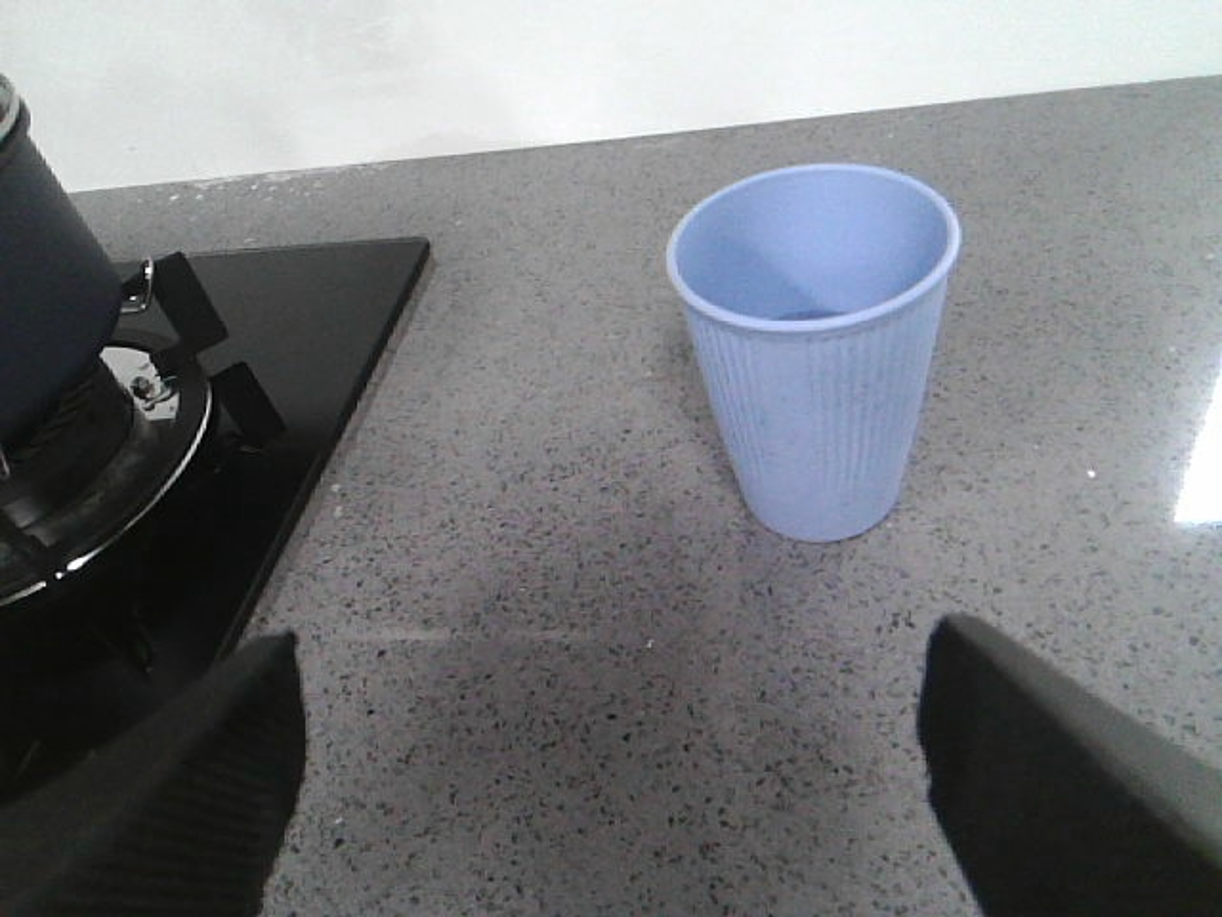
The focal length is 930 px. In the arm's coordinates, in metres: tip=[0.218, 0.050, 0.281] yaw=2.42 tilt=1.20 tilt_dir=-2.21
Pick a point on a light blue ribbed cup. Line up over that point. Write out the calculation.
Light blue ribbed cup: pixel (812, 268)
Going straight down, the gripper lands: below the image
Offset right in the image ~ 0.053 m
Offset up in the image ~ 0.206 m
Image right, in the arm's axes = (cos(yaw), sin(yaw)) = (cos(2.42), sin(2.42)) = (-0.751, 0.661)
Image up, in the arm's axes = (-sin(yaw), cos(yaw)) = (-0.661, -0.751)
Move = offset right * image right + offset up * image up = 0.053 * (-0.751, 0.661) + 0.206 * (-0.661, -0.751) = (-0.176, -0.120) m
New position = tip + move = (0.218, 0.050) + (-0.176, -0.120) = (0.042, -0.070) m
Distance to move = sqrt((-0.176)**2 + (-0.120)**2) = 0.213 m
Already lined up (within 0.02 m)? 0.213 >= 0.02, so no
